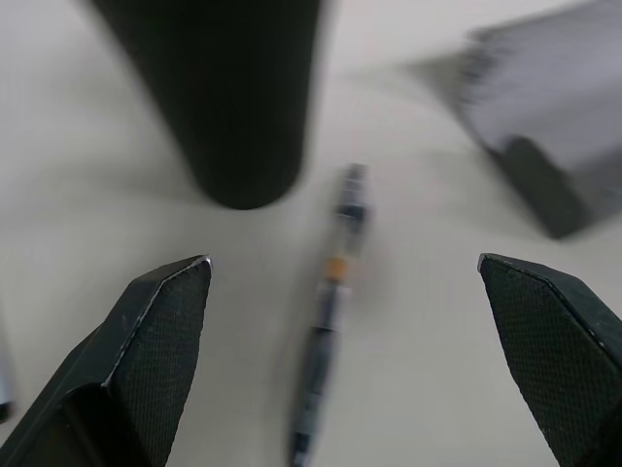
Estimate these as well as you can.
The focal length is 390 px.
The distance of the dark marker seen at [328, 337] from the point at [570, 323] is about 4.0 inches.
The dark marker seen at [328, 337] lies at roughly 6.1 inches from the camera.
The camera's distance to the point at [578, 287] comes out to 2.8 inches.
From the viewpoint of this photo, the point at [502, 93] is 8.1 inches away.
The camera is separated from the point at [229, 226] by 7.1 inches.
